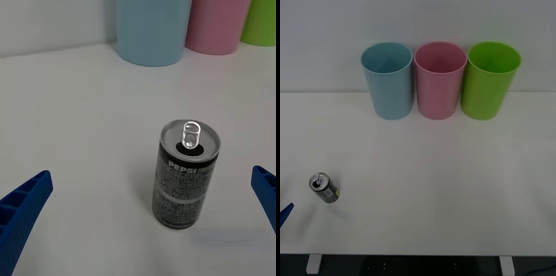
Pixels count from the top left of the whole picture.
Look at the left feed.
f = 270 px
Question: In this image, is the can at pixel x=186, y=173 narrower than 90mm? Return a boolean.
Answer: True

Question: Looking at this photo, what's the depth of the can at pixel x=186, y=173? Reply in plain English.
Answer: 217mm.

